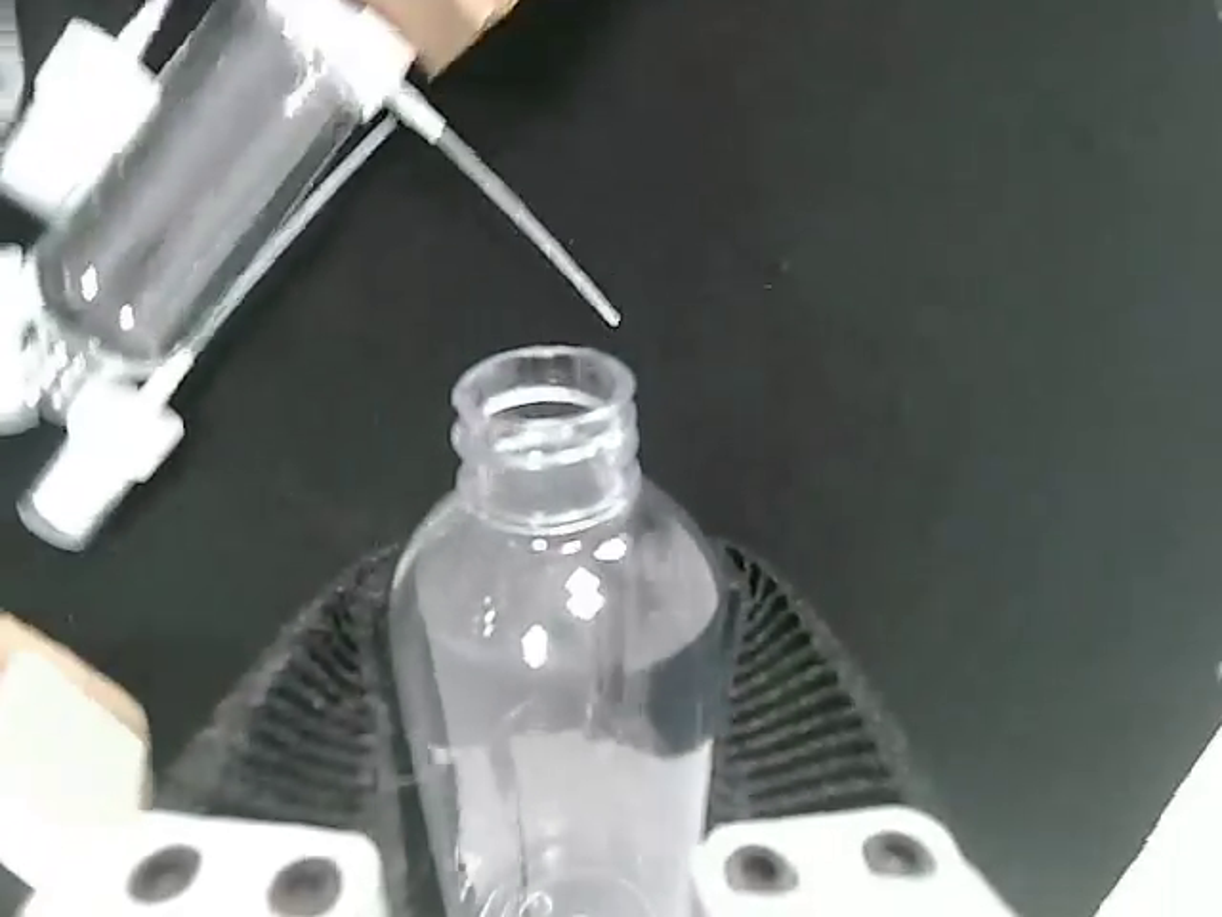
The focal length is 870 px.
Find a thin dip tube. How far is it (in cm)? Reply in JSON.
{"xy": [518, 216], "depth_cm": 28.1}
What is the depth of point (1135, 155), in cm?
40.7
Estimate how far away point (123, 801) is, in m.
0.243
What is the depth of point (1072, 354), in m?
0.400
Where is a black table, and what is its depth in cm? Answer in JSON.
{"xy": [915, 285], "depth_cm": 35.6}
